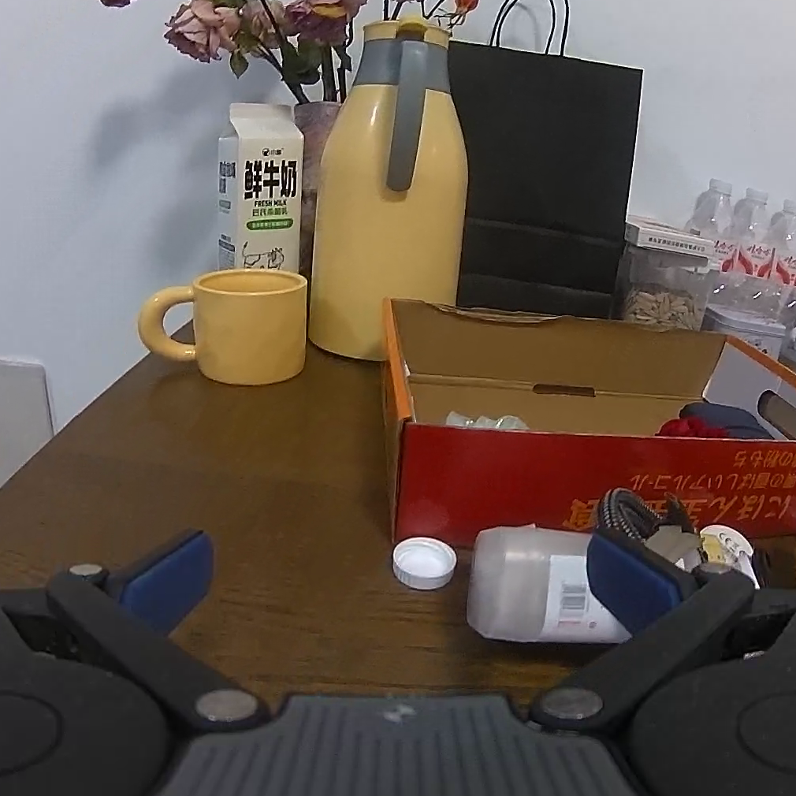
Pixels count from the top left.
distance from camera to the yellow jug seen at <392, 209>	47.5 centimeters
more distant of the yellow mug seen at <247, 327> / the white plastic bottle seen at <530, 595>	The yellow mug
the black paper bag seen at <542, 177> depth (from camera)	59.9 centimeters
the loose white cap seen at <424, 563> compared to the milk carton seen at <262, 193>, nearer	The loose white cap
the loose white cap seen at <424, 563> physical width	3.0 centimeters
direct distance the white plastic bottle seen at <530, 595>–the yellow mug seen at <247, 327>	32.3 centimeters
